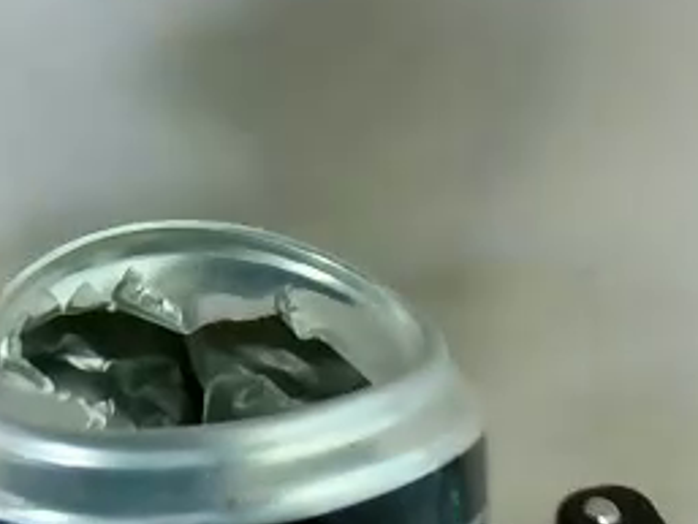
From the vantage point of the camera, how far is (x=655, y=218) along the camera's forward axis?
0.611ft

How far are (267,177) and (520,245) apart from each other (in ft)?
0.163

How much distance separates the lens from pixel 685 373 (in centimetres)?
20.3

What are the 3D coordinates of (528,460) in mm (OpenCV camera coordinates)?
(39, 42, 208)

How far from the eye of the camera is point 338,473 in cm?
10.4

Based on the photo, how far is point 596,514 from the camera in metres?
0.119

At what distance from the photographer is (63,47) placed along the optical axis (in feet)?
0.524

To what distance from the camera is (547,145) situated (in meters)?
0.177

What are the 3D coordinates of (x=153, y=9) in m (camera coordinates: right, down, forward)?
(-0.032, -0.042, 0.159)

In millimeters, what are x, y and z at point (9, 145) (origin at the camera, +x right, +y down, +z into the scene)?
(-60, -20, 167)

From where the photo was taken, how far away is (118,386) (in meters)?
0.117

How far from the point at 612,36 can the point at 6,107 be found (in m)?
0.108

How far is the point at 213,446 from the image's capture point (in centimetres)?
10.3

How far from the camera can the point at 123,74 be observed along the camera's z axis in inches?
6.43

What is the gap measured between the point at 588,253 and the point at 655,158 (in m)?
0.022

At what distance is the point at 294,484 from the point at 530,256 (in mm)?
96
